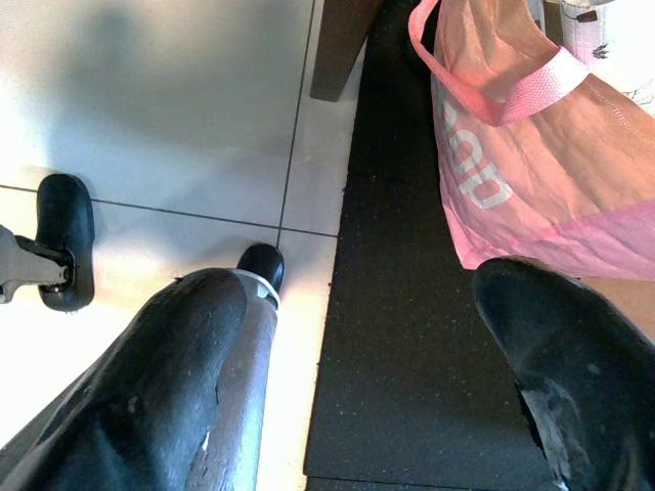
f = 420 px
farther object (point (436,389) | point (10,149)) - Point (436,389).
shallower of point (579,80) and point (58,187) - Point (579,80).
point (326,265) range from camera - 64.3 cm.
point (222,220) camera depth - 60.7 cm.
3D dist point (58,187) to point (300,47) - 40.3 cm.
